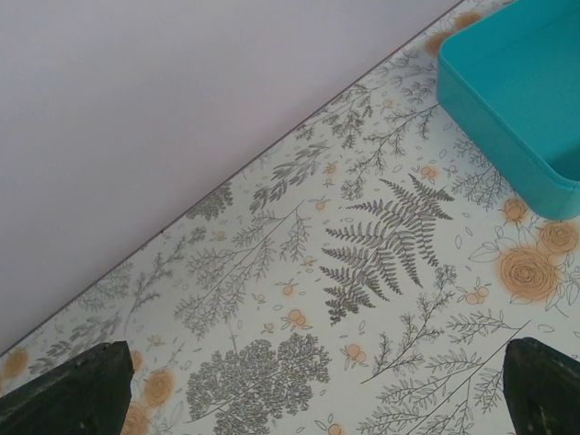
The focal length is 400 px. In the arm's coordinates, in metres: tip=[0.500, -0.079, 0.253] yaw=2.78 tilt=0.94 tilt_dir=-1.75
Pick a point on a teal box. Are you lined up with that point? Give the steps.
Teal box: at (567, 81)
Spot straight below the gripper: (395, 404)
Offset right in the image ≈ 0.191 m
Offset up in the image ≈ 0.274 m
Image right, in the arm's axes = (cos(yaw), sin(yaw)) = (cos(2.78), sin(2.78)) = (-0.935, 0.354)
Image up, in the arm's axes = (-sin(yaw), cos(yaw)) = (-0.354, -0.935)
Move = offset right * image right + offset up * image up = 0.191 * (-0.935, 0.354) + 0.274 * (-0.354, -0.935) = (-0.276, -0.189) m
Goal = tip + move = (0.500, -0.079) + (-0.276, -0.189) = (0.224, -0.268) m
Distance to move = sqrt((-0.276)^2 + (-0.189)^2) = 0.335 m
Lined up (within 0.02 m)? 0.335 >= 0.02, so no
